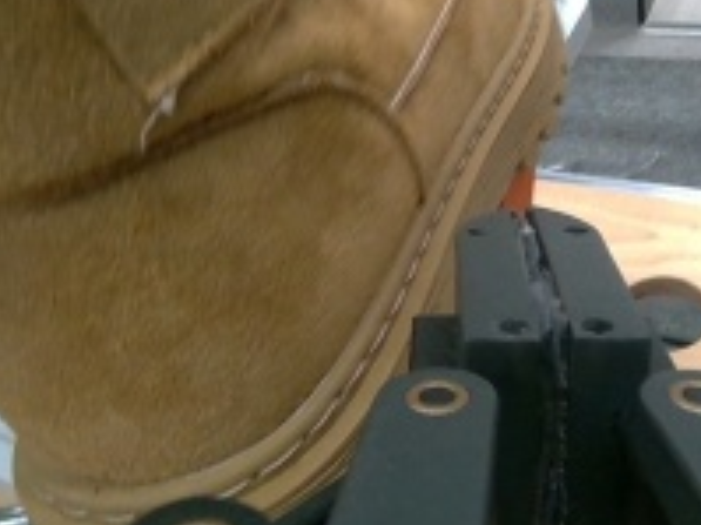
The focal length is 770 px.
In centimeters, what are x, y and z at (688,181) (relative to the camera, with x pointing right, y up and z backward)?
(59.4, 14.2, -127.5)

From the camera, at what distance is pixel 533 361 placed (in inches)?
3.06

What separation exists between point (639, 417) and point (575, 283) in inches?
0.85

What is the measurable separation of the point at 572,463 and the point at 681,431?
1.8cm

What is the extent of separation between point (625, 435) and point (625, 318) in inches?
0.48

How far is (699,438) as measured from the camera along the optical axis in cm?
6.2

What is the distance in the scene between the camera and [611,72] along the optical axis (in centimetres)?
154.4

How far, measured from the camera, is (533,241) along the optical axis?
105mm

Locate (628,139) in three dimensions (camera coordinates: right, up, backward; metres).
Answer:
(0.529, 0.234, -1.390)

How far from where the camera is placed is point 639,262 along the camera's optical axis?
412 mm

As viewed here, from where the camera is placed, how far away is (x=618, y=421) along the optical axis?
76 mm

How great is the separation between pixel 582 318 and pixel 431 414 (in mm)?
21

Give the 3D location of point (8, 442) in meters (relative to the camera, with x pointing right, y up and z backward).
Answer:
(-0.091, -0.049, -0.225)

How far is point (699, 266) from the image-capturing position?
1.303 feet

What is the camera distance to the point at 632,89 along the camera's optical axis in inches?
58.59

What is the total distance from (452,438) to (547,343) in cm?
1.9

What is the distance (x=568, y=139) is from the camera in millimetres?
1442
